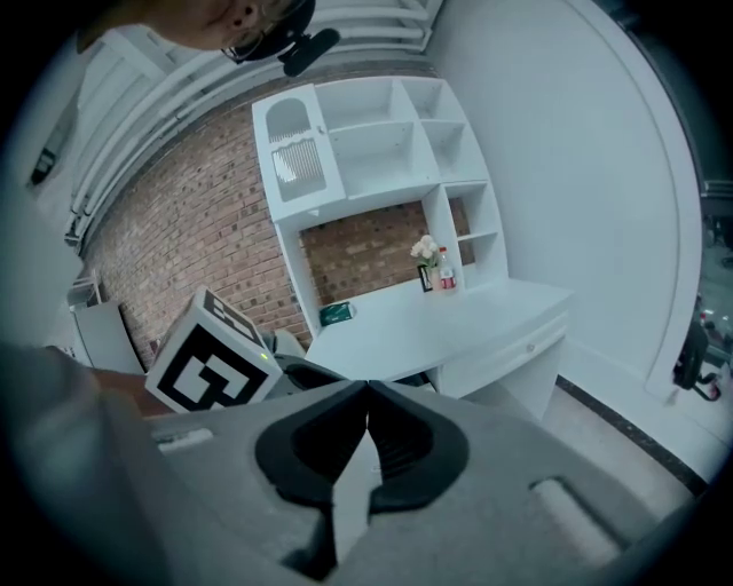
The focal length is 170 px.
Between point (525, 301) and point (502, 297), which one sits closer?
point (525, 301)

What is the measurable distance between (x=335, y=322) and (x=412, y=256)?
59.4cm

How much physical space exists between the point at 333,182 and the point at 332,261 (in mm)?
456

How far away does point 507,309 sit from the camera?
49.3 cm

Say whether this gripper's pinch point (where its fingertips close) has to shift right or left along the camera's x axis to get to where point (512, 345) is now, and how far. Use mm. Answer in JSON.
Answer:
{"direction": "right", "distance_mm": 426}

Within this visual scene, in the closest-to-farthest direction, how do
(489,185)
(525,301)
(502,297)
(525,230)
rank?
(525,301), (502,297), (489,185), (525,230)

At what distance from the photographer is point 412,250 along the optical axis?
0.844 meters

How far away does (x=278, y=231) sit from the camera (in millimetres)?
629

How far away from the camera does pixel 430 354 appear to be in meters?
0.411

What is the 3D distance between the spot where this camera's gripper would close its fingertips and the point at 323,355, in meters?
0.512

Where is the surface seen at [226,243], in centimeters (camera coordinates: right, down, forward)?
(-88.7, -29.6, 87.2)

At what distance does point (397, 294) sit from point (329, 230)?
21.06 inches

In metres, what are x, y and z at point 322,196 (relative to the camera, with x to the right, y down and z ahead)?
(-0.179, -0.365, 0.605)

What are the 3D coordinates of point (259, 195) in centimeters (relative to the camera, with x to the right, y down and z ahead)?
(-65.3, -57.2, 85.0)

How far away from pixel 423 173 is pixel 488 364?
33.03 inches

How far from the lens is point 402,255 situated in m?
1.009

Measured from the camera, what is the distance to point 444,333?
489 millimetres

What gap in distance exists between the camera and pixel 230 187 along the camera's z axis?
810 mm

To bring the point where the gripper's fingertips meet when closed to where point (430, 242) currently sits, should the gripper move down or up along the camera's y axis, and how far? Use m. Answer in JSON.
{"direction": "up", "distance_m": 0.290}

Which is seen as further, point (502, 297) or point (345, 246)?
point (345, 246)

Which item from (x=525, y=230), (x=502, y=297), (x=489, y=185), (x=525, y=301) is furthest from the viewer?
(x=525, y=230)

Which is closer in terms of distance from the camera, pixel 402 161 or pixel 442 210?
pixel 442 210

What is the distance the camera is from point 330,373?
195 millimetres

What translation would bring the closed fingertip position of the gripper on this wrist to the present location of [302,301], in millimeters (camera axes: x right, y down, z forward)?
(-269, -7, 588)

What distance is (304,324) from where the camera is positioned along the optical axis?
3.348 ft

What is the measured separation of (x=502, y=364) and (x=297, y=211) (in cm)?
87.7

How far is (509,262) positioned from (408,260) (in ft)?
2.449
